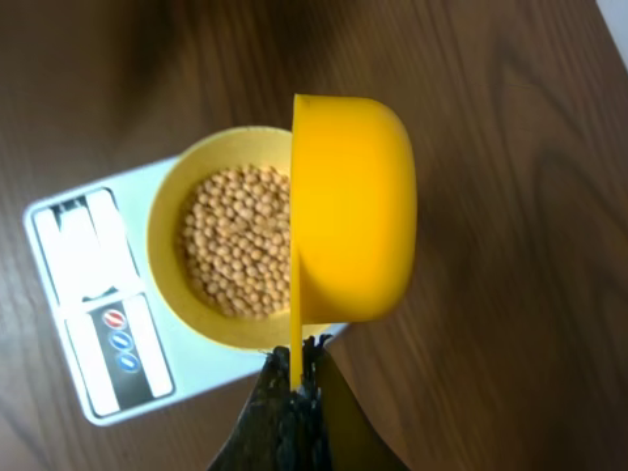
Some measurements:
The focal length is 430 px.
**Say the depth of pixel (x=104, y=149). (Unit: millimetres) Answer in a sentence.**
Pixel (x=104, y=149) is at a depth of 285 millimetres.

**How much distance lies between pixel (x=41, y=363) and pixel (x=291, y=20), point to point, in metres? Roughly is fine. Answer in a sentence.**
A straight line from pixel (x=41, y=363) to pixel (x=291, y=20) would be 0.30 metres long.

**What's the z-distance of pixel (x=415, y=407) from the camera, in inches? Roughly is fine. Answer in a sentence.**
From where the picture was taken, pixel (x=415, y=407) is about 13 inches away.

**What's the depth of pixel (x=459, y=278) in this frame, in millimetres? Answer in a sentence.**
Pixel (x=459, y=278) is at a depth of 332 millimetres.

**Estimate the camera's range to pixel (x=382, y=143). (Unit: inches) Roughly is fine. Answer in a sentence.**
Pixel (x=382, y=143) sits 4 inches from the camera.

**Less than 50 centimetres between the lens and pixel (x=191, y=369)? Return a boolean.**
True

